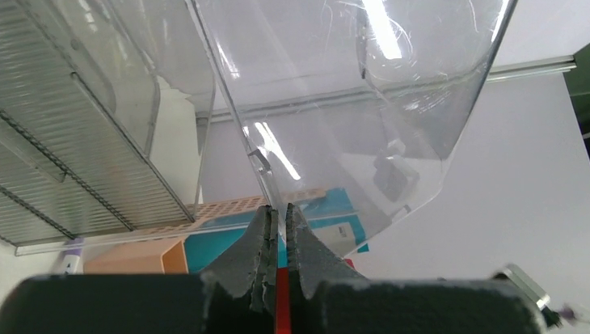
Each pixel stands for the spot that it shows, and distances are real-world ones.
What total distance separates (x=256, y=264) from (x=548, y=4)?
2.653 feet

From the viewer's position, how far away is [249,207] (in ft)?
1.892

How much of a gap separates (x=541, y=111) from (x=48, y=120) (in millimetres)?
1020

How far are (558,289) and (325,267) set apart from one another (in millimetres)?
1004

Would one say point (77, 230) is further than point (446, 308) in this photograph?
Yes

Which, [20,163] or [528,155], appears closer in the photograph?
[20,163]

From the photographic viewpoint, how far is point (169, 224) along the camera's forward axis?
0.290 metres

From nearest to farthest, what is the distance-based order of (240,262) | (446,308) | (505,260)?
(446,308), (240,262), (505,260)

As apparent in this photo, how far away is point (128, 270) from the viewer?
36.4cm

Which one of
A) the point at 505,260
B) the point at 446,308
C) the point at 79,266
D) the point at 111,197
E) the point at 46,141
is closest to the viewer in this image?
the point at 446,308

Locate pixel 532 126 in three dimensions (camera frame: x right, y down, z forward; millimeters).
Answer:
(585, -100, 871)

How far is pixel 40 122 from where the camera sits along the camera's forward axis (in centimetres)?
18.5

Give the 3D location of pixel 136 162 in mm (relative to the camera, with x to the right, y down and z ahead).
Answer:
(-103, -3, 224)

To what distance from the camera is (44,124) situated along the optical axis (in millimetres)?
186

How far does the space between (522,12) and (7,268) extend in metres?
0.851

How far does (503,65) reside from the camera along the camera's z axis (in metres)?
0.847

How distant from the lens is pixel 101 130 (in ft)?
0.642

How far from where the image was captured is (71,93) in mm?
176

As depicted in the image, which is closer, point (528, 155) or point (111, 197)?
point (111, 197)

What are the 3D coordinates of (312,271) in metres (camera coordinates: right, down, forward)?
(0.004, 0.023, 0.078)

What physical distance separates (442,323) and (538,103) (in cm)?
104.7

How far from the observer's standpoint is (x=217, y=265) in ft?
0.265

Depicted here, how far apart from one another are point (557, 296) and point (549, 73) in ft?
1.769
